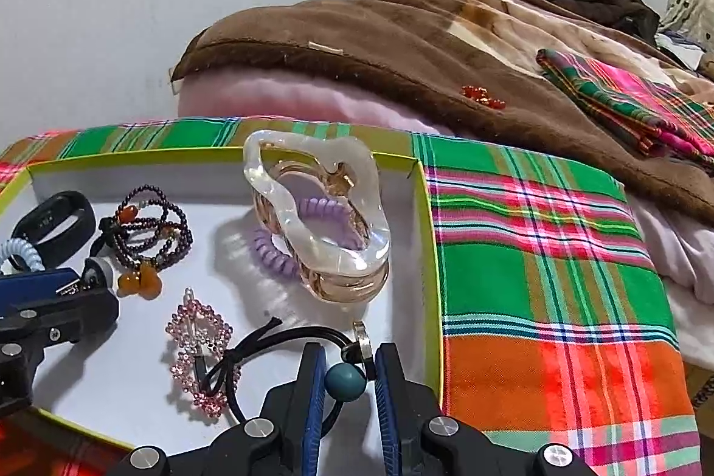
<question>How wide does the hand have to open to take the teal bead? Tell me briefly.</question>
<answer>About 1.3 centimeters, judging by the image.</answer>
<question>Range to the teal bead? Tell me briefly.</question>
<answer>Roughly 11.4 centimeters.</answer>
